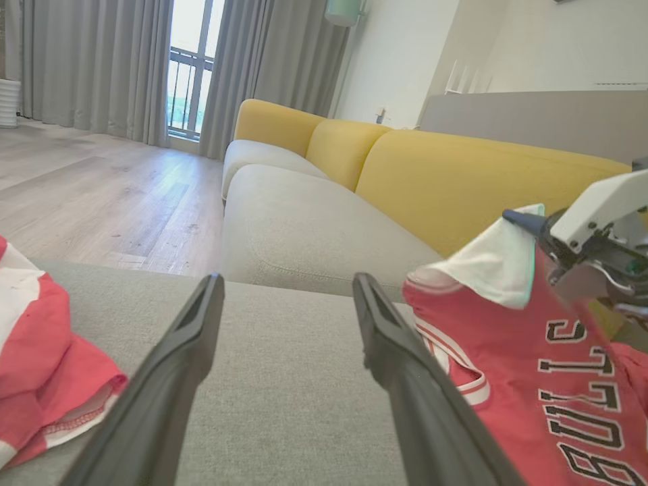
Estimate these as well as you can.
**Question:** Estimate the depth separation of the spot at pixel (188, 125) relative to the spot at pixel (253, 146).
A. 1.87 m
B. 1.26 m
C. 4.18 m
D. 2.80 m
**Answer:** B

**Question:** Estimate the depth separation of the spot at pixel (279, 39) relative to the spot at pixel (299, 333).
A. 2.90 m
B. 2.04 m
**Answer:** A

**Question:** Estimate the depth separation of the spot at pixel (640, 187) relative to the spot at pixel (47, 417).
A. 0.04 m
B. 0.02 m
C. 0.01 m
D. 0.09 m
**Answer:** D

